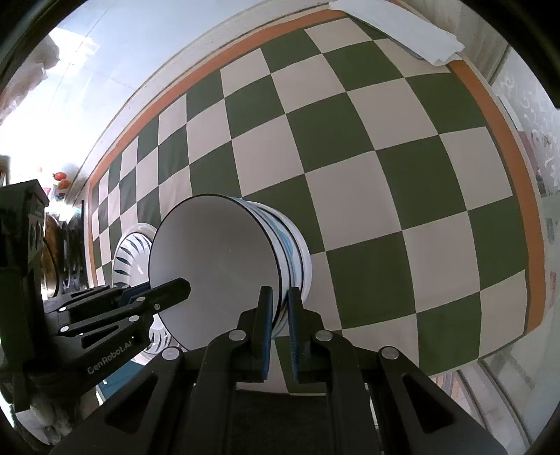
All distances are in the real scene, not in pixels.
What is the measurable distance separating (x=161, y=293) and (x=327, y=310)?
14.6 cm

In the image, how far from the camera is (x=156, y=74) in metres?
0.28

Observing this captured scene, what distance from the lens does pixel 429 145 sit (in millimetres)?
157

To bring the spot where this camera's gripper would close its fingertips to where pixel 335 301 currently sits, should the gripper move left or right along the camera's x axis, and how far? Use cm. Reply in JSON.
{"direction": "right", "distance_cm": 5.2}

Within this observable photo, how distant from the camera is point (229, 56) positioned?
0.26 metres

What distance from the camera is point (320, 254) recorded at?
0.657 ft

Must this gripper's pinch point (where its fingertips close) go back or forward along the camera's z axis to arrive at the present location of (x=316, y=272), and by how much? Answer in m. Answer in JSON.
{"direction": "forward", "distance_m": 0.072}

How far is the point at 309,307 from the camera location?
0.20m

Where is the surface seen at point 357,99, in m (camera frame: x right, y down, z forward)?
(0.082, -0.145, 0.184)

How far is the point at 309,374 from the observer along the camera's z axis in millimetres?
62

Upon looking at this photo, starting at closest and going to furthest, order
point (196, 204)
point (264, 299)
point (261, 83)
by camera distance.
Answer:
point (264, 299), point (196, 204), point (261, 83)

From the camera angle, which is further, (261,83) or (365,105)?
(261,83)

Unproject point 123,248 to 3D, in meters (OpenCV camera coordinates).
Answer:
(-0.242, 0.017, 0.276)

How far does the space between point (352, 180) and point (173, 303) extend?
181mm

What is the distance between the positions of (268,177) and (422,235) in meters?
0.16

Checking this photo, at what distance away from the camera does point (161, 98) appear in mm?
318

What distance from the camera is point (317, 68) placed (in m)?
0.20

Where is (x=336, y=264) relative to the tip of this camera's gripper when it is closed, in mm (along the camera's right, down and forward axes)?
(52, -12, 65)

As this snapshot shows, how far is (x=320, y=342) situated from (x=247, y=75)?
317mm

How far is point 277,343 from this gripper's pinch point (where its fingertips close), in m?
0.12

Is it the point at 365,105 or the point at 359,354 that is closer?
the point at 359,354

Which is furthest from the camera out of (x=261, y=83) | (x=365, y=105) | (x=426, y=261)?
(x=261, y=83)

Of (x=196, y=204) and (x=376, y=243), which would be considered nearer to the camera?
(x=196, y=204)

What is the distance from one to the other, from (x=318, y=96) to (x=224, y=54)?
0.689ft

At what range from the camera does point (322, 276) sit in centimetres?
19.9

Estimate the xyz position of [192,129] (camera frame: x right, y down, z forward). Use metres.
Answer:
(-0.126, -0.157, 0.273)

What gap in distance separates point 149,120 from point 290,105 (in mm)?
304
